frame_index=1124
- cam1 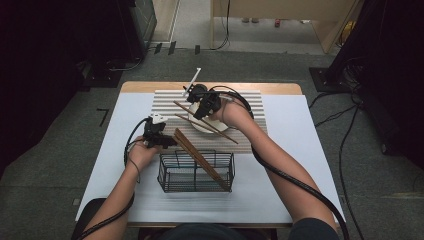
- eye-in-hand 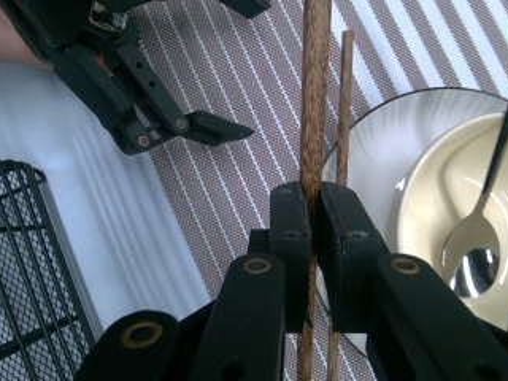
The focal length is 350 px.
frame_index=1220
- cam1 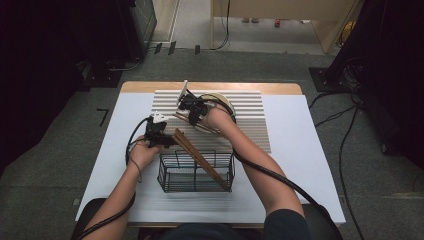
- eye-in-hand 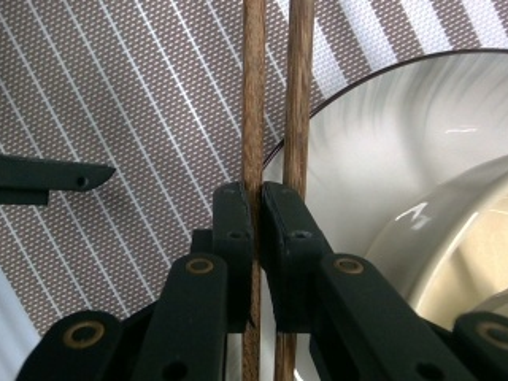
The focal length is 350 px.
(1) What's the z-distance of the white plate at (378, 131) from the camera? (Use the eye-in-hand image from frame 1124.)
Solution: 214 millimeters
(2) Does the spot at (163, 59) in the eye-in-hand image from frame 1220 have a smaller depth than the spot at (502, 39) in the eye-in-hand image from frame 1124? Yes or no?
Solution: Yes
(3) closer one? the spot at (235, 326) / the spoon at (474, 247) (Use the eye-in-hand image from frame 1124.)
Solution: The spot at (235, 326)
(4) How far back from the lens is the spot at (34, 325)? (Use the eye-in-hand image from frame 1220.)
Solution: 138 millimeters
